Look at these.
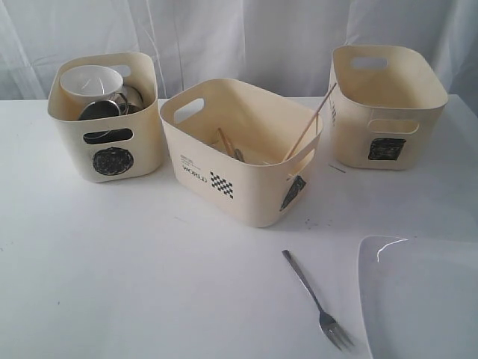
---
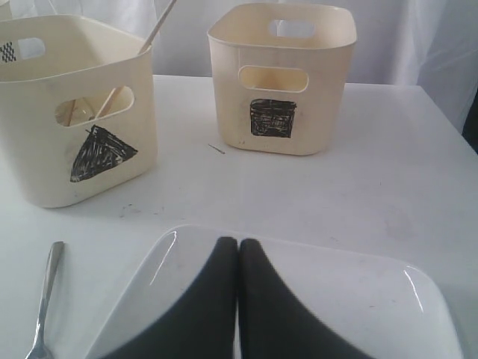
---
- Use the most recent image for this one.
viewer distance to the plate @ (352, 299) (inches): 12
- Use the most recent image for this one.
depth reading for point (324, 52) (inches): 16
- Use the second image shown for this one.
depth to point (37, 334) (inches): 11
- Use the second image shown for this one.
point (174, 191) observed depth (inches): 17
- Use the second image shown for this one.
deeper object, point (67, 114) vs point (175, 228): point (67, 114)
